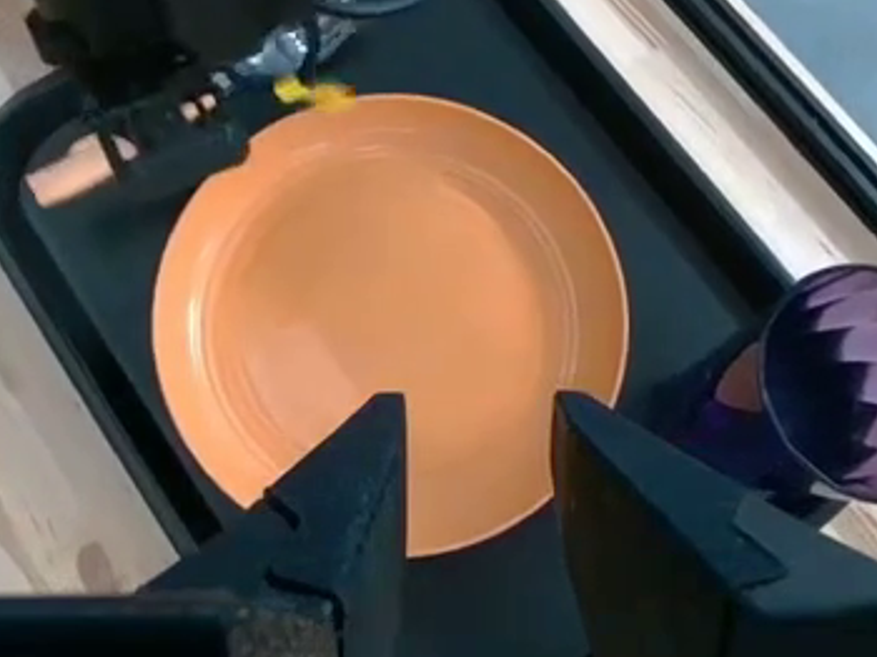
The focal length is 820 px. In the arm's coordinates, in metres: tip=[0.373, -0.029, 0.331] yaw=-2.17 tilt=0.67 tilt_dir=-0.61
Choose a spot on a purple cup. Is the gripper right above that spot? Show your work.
Purple cup: pixel (873, 384)
Going straight down, the gripper lands at: (430, 512)
Offset right in the image ≈ 0.184 m
Offset up in the image ≈ 0.048 m
Image right, in the arm's axes = (cos(yaw), sin(yaw)) = (cos(-2.17), sin(-2.17)) = (-0.564, -0.826)
Image up, in the arm's axes = (-sin(yaw), cos(yaw)) = (0.826, -0.564)
Move = offset right * image right + offset up * image up = 0.184 * (-0.564, -0.826) + 0.048 * (0.826, -0.564) = (-0.064, -0.179) m
Target = tip + move = (0.373, -0.029) + (-0.064, -0.179) = (0.309, -0.208) m
Distance to move = sqrt((-0.064)^2 + (-0.179)^2) = 0.190 m
Lined up (within 0.02 m)? 0.190 >= 0.02, so no
